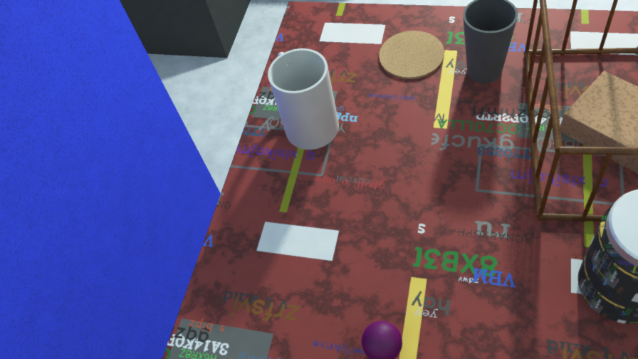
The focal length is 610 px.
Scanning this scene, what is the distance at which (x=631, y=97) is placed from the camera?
75.0 cm

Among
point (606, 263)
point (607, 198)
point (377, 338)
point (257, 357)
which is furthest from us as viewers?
point (607, 198)

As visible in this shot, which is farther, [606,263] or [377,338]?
[377,338]

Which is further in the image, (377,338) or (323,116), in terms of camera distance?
(323,116)

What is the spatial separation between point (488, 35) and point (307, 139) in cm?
26.3

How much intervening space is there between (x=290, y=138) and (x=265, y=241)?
0.15m

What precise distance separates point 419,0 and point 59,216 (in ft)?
5.02

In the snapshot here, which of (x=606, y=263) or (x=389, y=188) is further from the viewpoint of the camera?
(x=389, y=188)

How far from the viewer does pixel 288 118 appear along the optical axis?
0.78 meters

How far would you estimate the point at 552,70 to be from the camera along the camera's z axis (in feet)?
2.17

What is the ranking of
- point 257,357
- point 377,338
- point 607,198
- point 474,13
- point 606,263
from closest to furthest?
1. point 606,263
2. point 377,338
3. point 257,357
4. point 607,198
5. point 474,13

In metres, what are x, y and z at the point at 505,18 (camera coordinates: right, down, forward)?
(0.243, -0.209, 0.796)

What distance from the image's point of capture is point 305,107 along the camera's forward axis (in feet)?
2.47

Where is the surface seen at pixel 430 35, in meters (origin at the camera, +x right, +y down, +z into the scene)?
(0.164, -0.213, 0.904)

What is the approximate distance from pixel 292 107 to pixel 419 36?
266 millimetres

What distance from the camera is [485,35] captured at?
2.495ft

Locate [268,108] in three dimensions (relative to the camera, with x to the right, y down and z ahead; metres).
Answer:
(-0.072, -0.101, 0.877)

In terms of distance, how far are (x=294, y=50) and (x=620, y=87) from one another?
408 mm

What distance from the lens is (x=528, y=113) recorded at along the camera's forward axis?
0.80 meters

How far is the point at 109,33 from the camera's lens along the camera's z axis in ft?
3.55

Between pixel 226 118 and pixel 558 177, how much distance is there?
1.36 metres

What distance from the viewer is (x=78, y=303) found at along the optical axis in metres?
1.07

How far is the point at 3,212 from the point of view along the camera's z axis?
878mm
